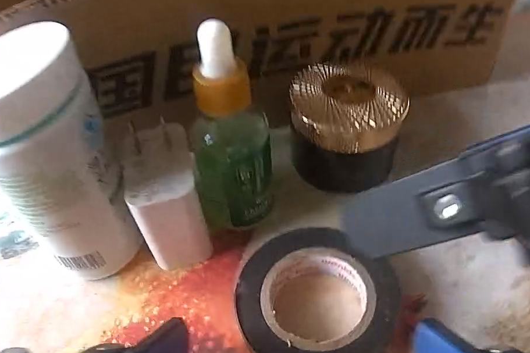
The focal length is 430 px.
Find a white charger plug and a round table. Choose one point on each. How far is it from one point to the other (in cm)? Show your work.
White charger plug: at (168, 199), depth ≈ 16.3 cm
Round table: at (502, 292), depth ≈ 19.2 cm
Offset across the image ≈ 15.4 cm
Depth offset = 19.2 − 16.3 = 2.9 cm
Total distance = √(offset across the image² + depth offset²) = √(15.4² + 2.9²) = 15.7 cm
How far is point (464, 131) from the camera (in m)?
0.258
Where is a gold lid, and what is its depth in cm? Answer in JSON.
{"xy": [349, 123], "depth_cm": 19.3}
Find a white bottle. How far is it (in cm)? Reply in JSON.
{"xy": [37, 141], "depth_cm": 12.6}
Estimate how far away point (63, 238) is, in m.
0.164
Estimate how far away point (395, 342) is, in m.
0.179
